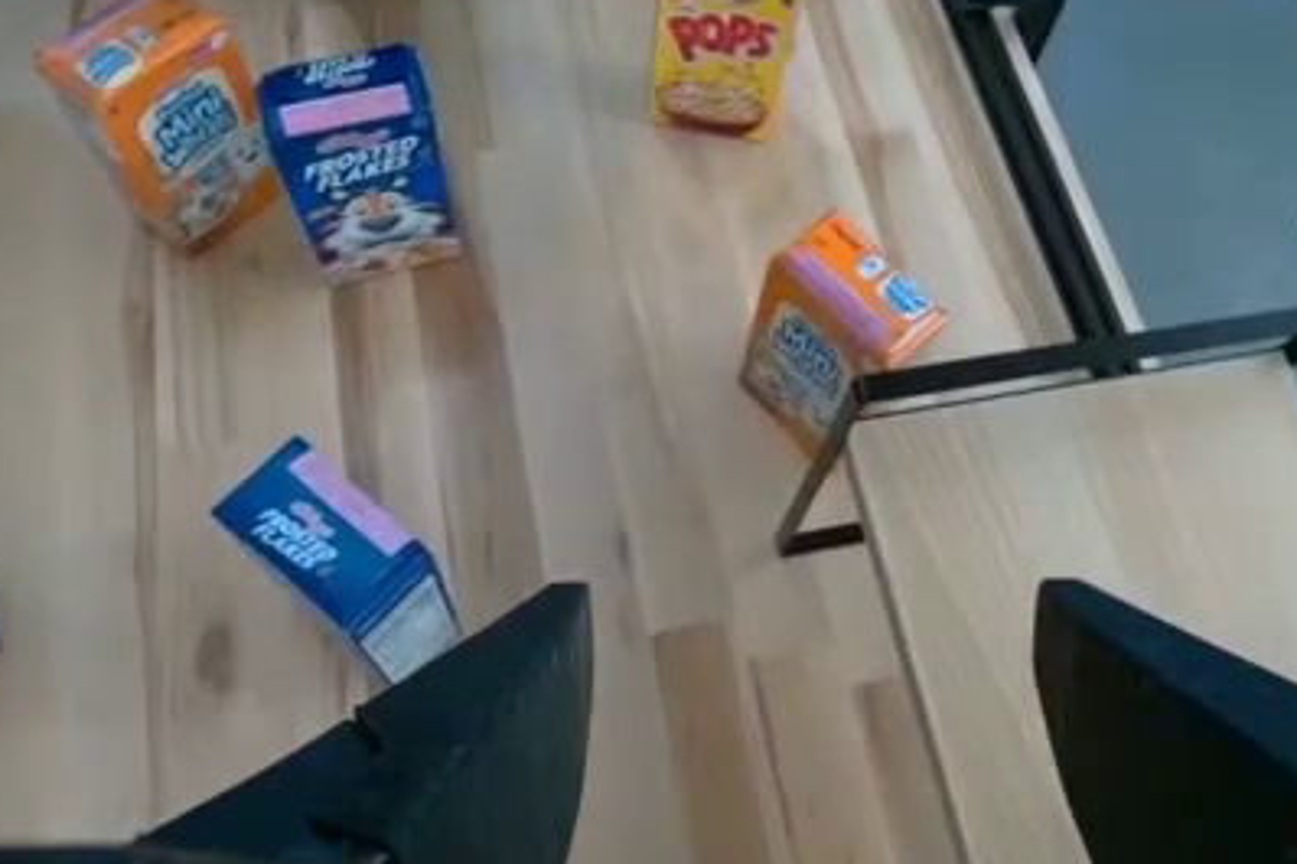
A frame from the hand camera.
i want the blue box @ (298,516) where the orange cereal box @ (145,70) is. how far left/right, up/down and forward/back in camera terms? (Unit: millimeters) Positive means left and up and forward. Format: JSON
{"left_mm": 101, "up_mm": 193, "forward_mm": 77}
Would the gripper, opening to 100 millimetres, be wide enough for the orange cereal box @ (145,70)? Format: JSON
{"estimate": true}
